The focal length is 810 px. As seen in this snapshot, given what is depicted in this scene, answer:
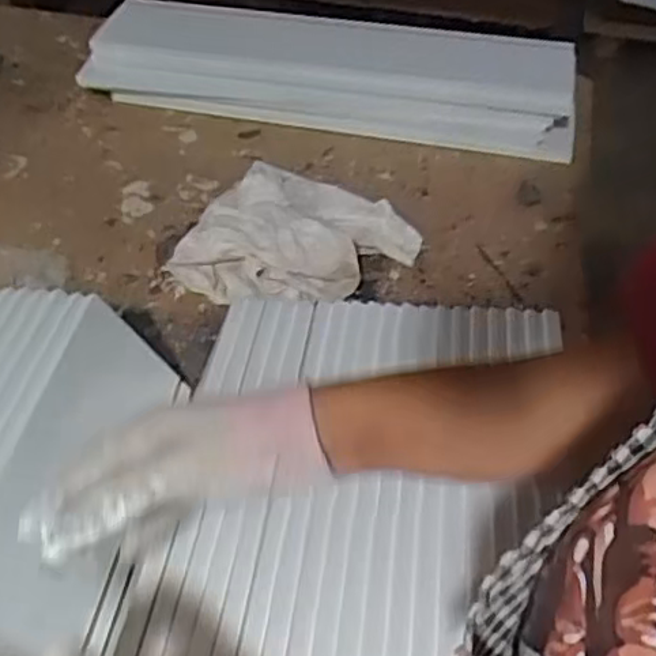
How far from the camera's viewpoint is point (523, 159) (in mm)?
1093

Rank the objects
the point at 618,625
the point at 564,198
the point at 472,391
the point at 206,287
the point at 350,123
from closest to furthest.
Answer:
the point at 618,625, the point at 472,391, the point at 206,287, the point at 564,198, the point at 350,123

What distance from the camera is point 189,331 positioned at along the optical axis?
844mm

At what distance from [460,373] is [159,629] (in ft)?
0.754

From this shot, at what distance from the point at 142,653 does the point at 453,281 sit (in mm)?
542

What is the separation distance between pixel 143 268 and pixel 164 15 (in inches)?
22.42

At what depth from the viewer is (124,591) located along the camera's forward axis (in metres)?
0.465

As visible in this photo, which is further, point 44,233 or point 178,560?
point 44,233

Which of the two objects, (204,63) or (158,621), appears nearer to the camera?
(158,621)

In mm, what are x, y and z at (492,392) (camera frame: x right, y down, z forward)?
(83, 33, 402)

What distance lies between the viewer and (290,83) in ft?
3.773

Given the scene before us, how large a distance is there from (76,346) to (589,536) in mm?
515

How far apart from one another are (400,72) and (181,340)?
0.534 meters

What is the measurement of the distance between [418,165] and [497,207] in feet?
0.508

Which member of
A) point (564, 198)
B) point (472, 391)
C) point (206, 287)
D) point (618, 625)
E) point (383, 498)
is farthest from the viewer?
point (564, 198)

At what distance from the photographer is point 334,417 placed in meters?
0.387

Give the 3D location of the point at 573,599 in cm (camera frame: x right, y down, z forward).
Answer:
(7.5, 8.3, 24.3)

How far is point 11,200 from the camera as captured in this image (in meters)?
1.044

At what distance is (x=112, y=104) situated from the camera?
125.9cm

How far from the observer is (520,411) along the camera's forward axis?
15.82 inches

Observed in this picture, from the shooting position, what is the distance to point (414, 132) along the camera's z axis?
1133 millimetres

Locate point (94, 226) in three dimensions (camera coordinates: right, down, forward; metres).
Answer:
(-0.285, -0.124, 0.998)

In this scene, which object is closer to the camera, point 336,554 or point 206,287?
point 336,554
